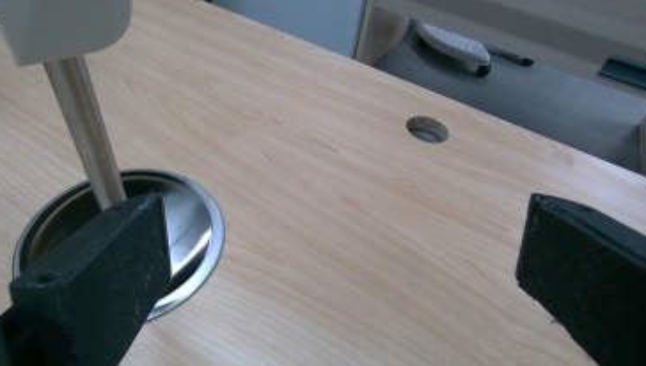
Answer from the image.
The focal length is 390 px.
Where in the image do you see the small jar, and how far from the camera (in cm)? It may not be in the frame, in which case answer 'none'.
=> none
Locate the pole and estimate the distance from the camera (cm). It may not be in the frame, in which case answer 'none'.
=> (89, 134), 21.1 cm
